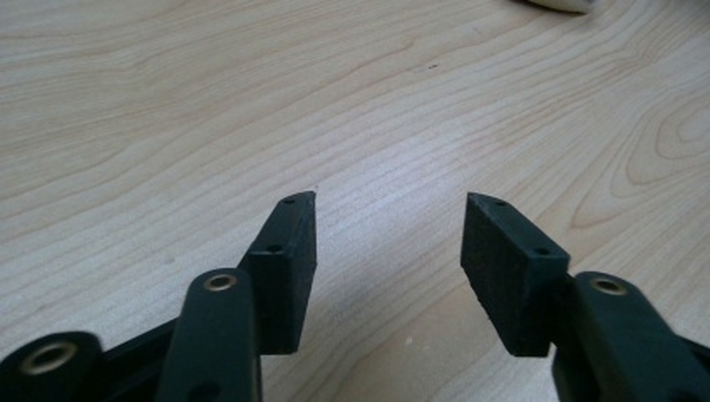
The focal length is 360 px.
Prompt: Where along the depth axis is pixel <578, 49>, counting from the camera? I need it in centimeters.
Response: 22.7 centimeters

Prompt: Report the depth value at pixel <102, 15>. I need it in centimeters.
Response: 19.0 centimeters

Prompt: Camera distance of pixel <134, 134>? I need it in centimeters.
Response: 15.3 centimeters

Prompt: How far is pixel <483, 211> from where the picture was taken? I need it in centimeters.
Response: 8.9 centimeters

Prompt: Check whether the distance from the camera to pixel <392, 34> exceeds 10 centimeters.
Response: yes

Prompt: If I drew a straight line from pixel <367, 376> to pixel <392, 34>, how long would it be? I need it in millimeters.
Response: 182 millimeters

